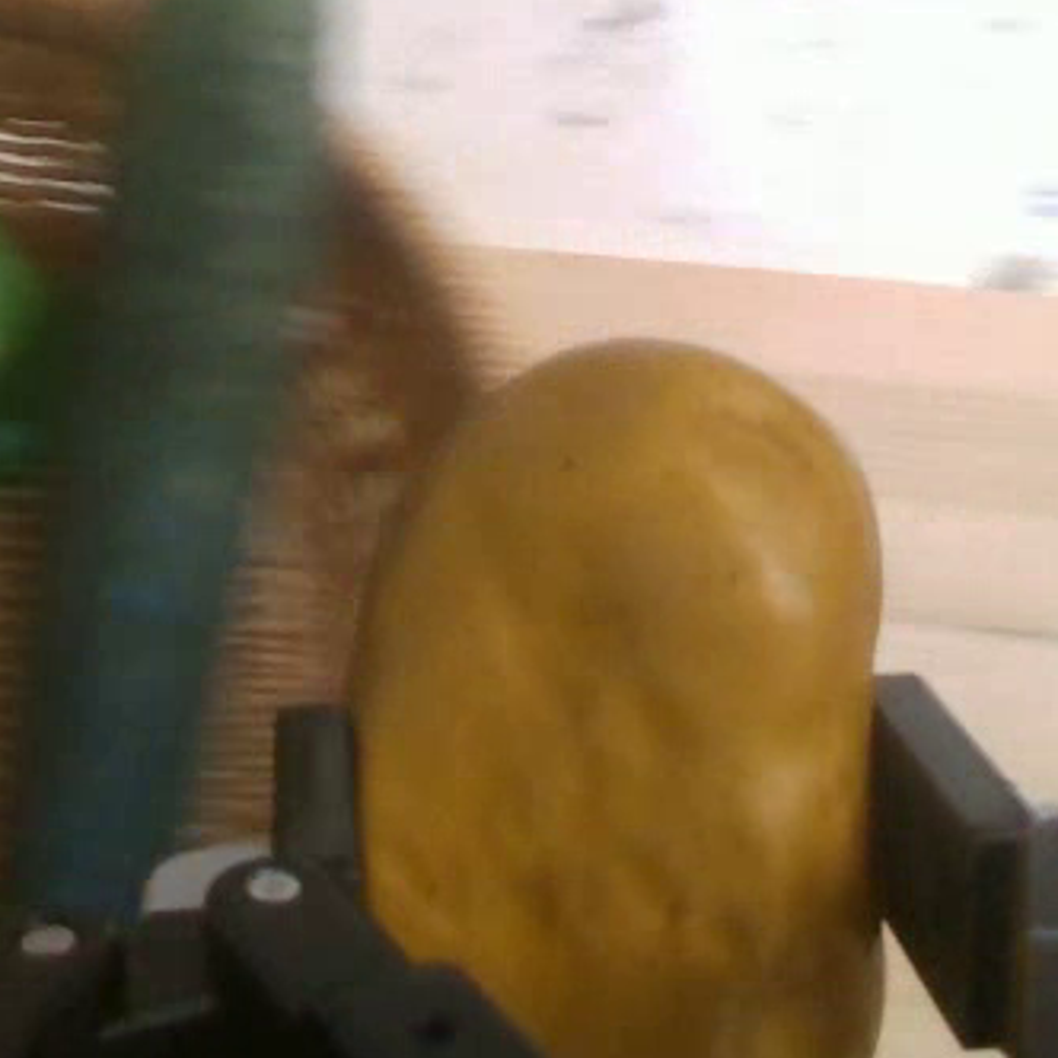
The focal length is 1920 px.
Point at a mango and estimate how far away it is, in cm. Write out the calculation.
Pixel: (626, 712)
Edge pixels: (355, 718), (871, 718)
Size in pixels = 871 - 355 = 516 px
Actual size ≈ 4.5 cm
Distance from the camera = focal length · actual size / size in pixels = 1920 · 4.5 / 516 = 16.7 cm
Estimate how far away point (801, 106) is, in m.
0.395
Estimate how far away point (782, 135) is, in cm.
39.4
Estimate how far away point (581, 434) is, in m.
0.173
